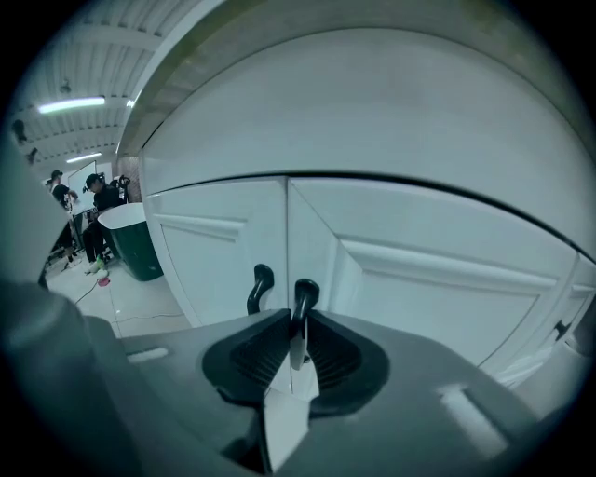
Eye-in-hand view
### Checking: how far is pixel (216, 129) from my camera right now? In cm, please.
around 7.9 centimeters

### Need depth of pixel (381, 279) from the camera. In cm, please.
around 7.5 centimeters

### Pixel (284, 286): less than 5 centimeters from camera? (yes/no)
no

### How far does pixel (224, 199) lie from the point of view of this shot? In cm, please.
around 9.8 centimeters

### Determine the distance from pixel (296, 197) to pixel (379, 228). In cm, please.
around 4.8 centimeters

### distance camera pixel (316, 125)
In cm, please.
around 5.8 centimeters

